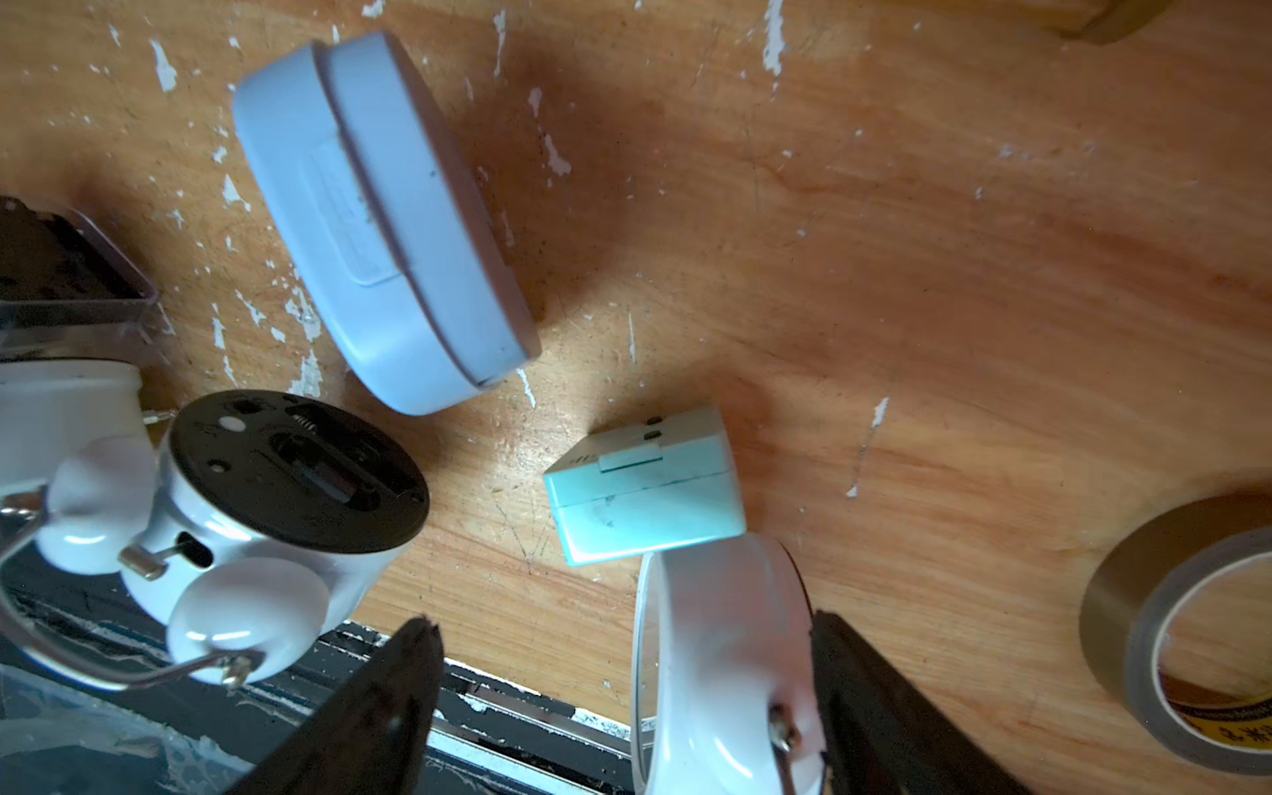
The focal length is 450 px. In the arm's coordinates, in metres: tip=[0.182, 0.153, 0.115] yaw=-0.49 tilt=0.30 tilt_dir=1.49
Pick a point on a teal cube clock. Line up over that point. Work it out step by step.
Teal cube clock: pixel (642, 487)
Spot straight below the gripper: (643, 530)
Offset right in the picture ≈ 0.000 m
Offset up in the picture ≈ 0.013 m
Picture right, in the arm's axes = (cos(yaw), sin(yaw)) = (cos(-0.49), sin(-0.49)) = (0.882, -0.471)
Picture up, in the arm's axes = (-sin(yaw), cos(yaw)) = (0.471, 0.882)
Move = offset right × picture right + offset up × picture up = 0.000 × (0.882, -0.471) + 0.013 × (0.471, 0.882) = (0.006, 0.011) m
Goal = tip + move = (0.182, 0.153) + (0.006, 0.011) = (0.188, 0.164) m
Length of the move = √(0.006² + 0.011²) = 0.013 m
Lined up before moving (within 0.02 m)? 0.013 < 0.02, so yes
